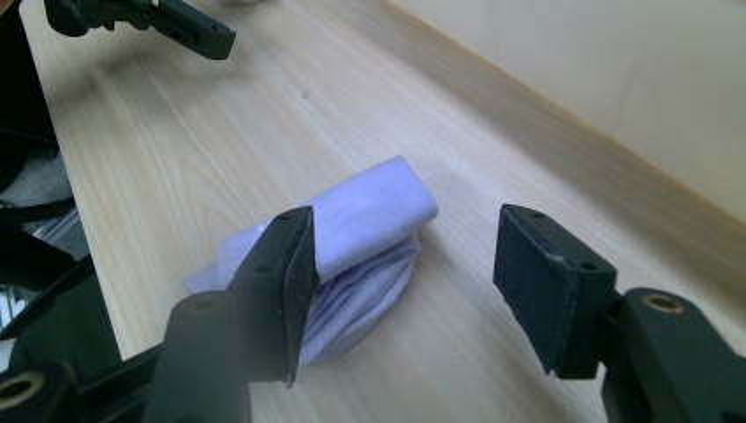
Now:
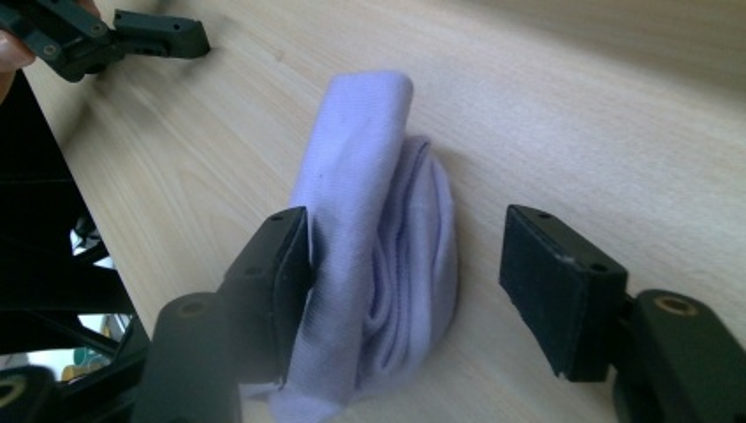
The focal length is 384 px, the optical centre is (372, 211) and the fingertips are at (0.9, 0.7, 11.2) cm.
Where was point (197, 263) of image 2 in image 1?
[181, 247]
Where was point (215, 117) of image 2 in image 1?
[231, 125]
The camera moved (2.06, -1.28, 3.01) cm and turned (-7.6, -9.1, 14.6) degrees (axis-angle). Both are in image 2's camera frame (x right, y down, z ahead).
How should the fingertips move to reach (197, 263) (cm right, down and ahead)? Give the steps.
Match in image 1: (181, 247)
Lens distortion: small
Without the rotation = (181, 247) rotated by (7.6, 9.1, -14.6) degrees = (261, 232)
Disparity in x = 261 - 197 = 64 px
Pixels from centre = 261 - 372 = -111 px
Depth = (focal length · move right - pixels from centre · move ahead) / disparity = (384 · 2.06 - (-111) · 3.01) / 64 = (791.04 - (-334.11)) / 64 = 1125.15 / 64 = 17.6 cm
Right of the camera = (x - centre x) · depth / focal length = (197 - 372) · 17.6 / 384 = -8.0 cm
Down from the camera = (y - centre y) · depth / focal length = (263 - 211) · 17.6 / 384 = 2.4 cm
Offset = (right, down, depth) - fingertips = (-8.0, 2.4, 17.6) - (0.9, 0.7, 11.2) = (-8.9, 1.7, 6.4) cm
If I closed now, would that point be between the fingertips? no
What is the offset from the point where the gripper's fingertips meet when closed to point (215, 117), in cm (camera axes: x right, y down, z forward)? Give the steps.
Match in image 1: (231, 125)
Lens distortion: small
Without the rotation = (231, 125) rotated by (7.6, 9.1, -14.6) degrees = (270, 106)
Disparity in x = 270 - 215 = 55 px
Pixels from centre = 270 - 372 = -102 px
Depth = (focal length · move right - pixels from centre · move ahead) / disparity = (384 · 2.06 - (-102) · 3.01) / 55 = (791.04 - (-307.02)) / 55 = 1098.06 / 55 = 20.0 cm
Right of the camera = (x - centre x) · depth / focal length = (215 - 372) · 20.0 / 384 = -8.2 cm
Down from the camera = (y - centre y) · depth / focal length = (117 - 211) · 20.0 / 384 = -4.9 cm
Offset = (right, down, depth) - fingertips = (-8.2, -4.9, 20.0) - (0.9, 0.7, 11.2) = (-9.1, -5.6, 8.8) cm
If I closed now, would that point be between the fingertips? no
